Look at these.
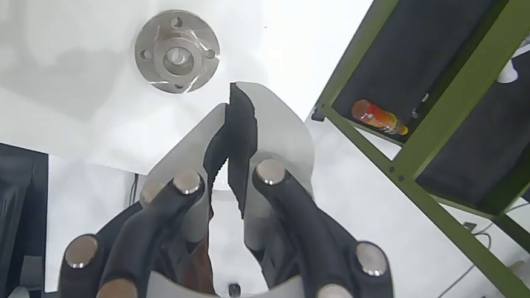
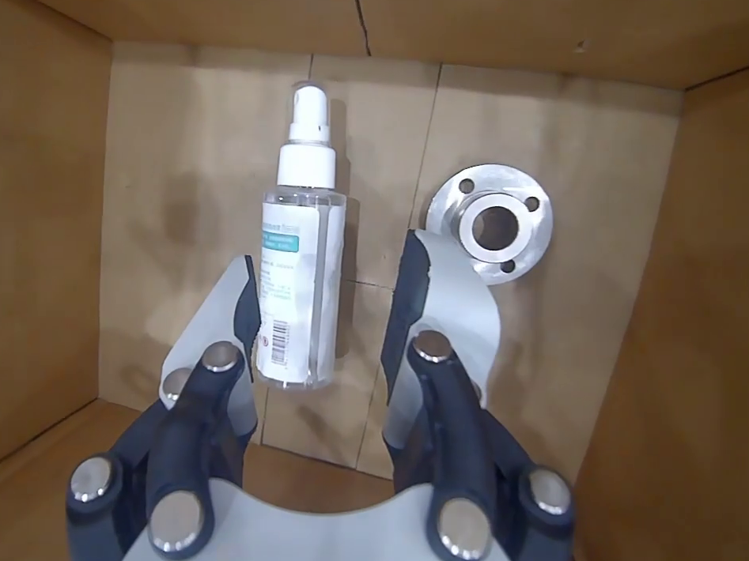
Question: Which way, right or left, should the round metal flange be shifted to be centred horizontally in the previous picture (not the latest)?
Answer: Right.

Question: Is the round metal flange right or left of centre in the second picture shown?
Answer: Right.

